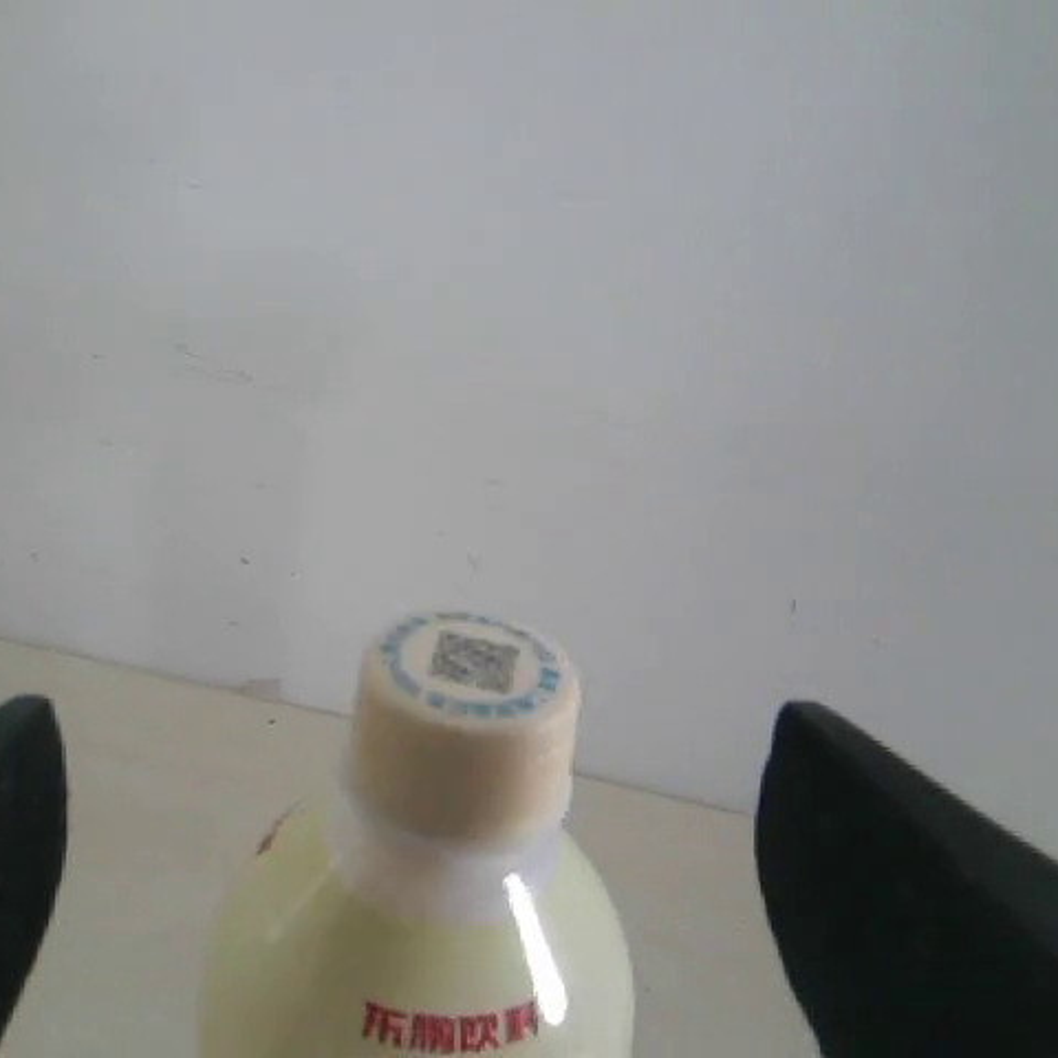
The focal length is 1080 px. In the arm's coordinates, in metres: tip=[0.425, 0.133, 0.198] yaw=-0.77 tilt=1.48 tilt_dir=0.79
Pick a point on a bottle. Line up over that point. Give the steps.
Bottle: at (433, 951)
Going straight down, the gripper lands at: (394, 994)
Offset right in the image ≈ 0.004 m
Offset up in the image ≈ 0.004 m
Image right, in the arm's axes = (cos(yaw), sin(yaw)) = (cos(-0.77), sin(-0.77)) = (0.718, -0.696)
Image up, in the arm's axes = (-sin(yaw), cos(yaw)) = (0.696, 0.718)
Move = offset right · image right + offset up · image up = 0.004 · (0.718, -0.696) + 0.004 · (0.696, 0.718) = (0.006, 0.000) m
Target = tip + move = (0.425, 0.133) + (0.006, 0.000) = (0.431, 0.133) m
Length of the move = √(0.006² + 0.000²) = 0.006 m
Already lined up (within 0.02 m)? 0.006 < 0.02, so yes
